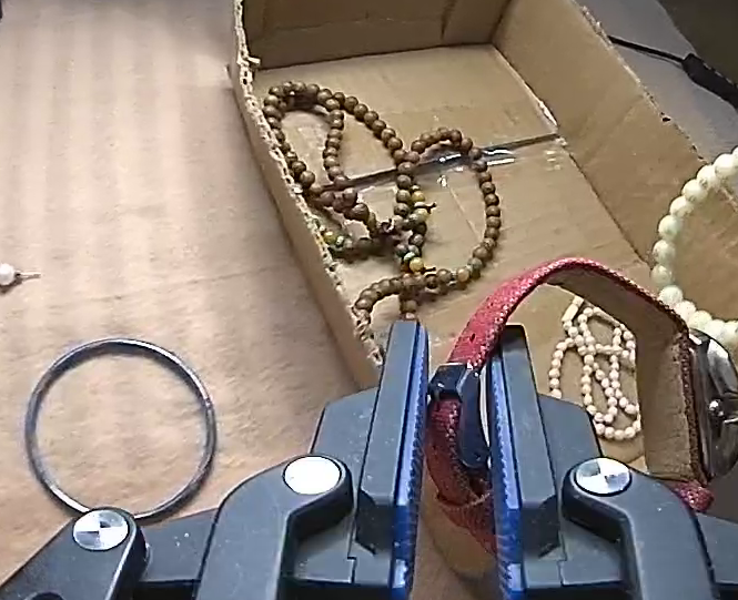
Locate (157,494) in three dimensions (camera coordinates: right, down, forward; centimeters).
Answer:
(-7.6, 7.1, 23.0)

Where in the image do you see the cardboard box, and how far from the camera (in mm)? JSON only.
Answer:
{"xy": [383, 26], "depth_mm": 337}

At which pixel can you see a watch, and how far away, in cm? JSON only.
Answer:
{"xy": [716, 413], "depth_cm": 11.8}

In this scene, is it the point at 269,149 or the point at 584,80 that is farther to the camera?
the point at 584,80

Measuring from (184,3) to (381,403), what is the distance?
0.32 m

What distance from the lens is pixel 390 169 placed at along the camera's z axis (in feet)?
1.02

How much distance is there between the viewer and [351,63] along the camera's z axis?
0.34 meters

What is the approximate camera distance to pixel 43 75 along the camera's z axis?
30.2 cm

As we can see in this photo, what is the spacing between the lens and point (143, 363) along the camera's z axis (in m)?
0.25

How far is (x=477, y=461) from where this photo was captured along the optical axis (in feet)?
0.35

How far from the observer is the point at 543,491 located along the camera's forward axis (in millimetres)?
79

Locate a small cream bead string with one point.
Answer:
(600, 367)

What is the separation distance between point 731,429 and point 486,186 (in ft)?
0.70

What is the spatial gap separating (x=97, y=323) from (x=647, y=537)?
23.1 centimetres

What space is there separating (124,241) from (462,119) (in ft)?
0.58

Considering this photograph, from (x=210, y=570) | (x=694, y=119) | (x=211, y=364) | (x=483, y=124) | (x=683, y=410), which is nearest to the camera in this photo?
(x=210, y=570)

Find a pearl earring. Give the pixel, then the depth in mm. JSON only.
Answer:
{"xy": [7, 277], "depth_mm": 250}

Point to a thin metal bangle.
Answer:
(122, 429)

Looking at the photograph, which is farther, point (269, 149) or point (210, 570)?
point (269, 149)

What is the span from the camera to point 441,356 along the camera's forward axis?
0.27 meters

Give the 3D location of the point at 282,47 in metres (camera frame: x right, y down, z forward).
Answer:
(-0.045, -0.124, 0.322)

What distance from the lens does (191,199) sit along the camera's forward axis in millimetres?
290
